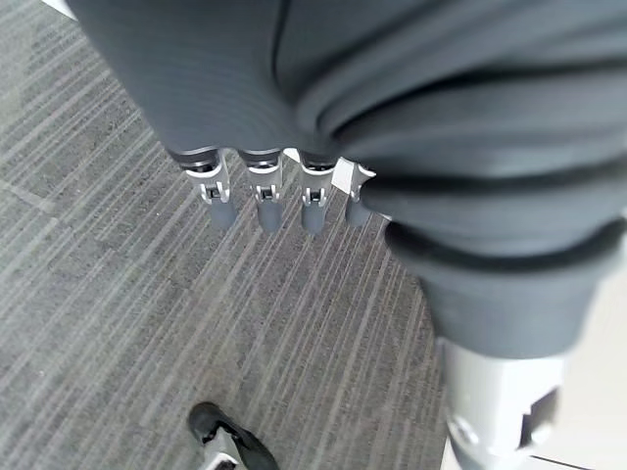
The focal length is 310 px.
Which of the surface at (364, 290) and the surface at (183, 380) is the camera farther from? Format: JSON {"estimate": "surface at (364, 290)"}
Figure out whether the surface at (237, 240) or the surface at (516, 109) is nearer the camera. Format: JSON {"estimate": "surface at (516, 109)"}
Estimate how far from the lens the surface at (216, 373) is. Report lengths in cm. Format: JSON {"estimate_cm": 58.7}
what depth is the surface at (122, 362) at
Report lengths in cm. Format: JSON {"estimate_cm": 54.3}
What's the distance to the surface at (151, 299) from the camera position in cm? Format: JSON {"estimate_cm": 57.5}
